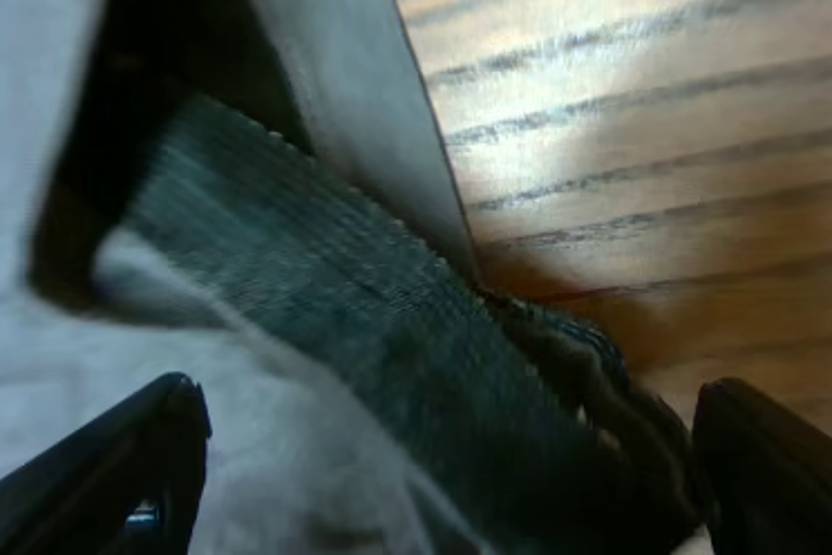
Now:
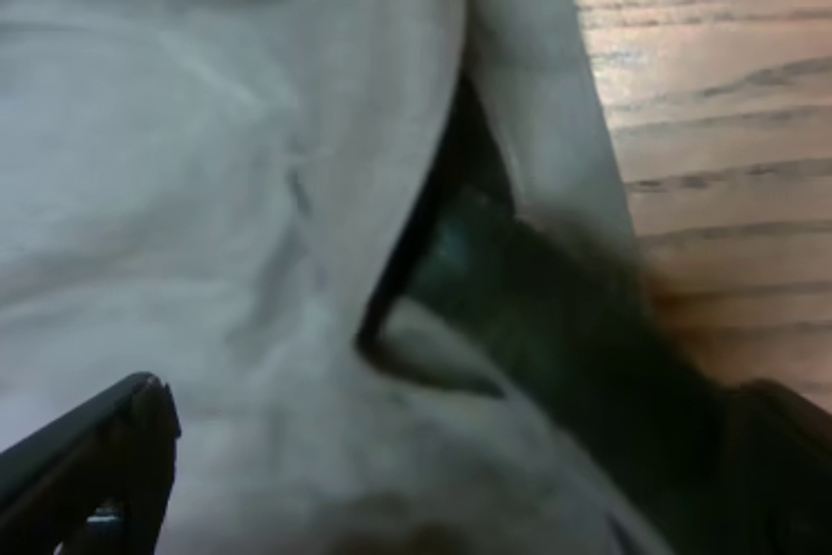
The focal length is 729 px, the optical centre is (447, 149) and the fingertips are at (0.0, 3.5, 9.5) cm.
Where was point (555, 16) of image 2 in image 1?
out of view
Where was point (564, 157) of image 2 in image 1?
[355, 56]
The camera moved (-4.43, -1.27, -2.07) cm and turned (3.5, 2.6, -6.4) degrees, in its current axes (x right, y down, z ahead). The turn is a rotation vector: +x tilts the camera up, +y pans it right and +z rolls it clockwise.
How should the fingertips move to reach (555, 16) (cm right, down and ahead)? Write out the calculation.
In image 1: out of view, so can't triangulate
Estimated depth ≈ 15.3 cm
Right of the camera = (x − centre x) × depth / focal length = (555 − 447) × 15.3 / 729 = 2.3 cm
Down from the camera = (y − centre y) × depth / focal length = (16 − 149) × 15.3 / 729 = -2.8 cm
Offset = (right, down, depth) − fingertips = (2.3, -2.8, 15.3) − (0.0, 3.5, 9.5) = (2.3, -6.3, 5.8) cm
Between the fingers? no
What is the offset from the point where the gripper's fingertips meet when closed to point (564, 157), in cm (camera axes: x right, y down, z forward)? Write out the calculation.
In image 1: (355, 56)
Lens distortion: small
With the camera's turn undone = (355, 56) rotated by (-3.5, -2.6, 6.4) degrees = (330, 89)
Shift in x = 330 − 564 = -234 px
Pixels from centre = 330 − 447 = -117 px
Depth = (focal length × move right − pixels from centre × move ahead) / shift = (729 × (-4.43) − (-117) × (-2.07)) / (-234) = (-3229.47 − 242.19) / (-234) = -3471.66 / (-234) = 14.8 cm
Right of the camera = (x − centre x) × depth / focal length = (564 − 447) × 14.8 / 729 = 2.4 cm
Down from the camera = (y − centre y) × depth / focal length = (157 − 149) × 14.8 / 729 = 0.2 cm
Offset = (right, down, depth) − fingertips = (2.4, 0.2, 14.8) − (0.0, 3.5, 9.5) = (2.4, -3.3, 5.3) cm
Between the fingers? no
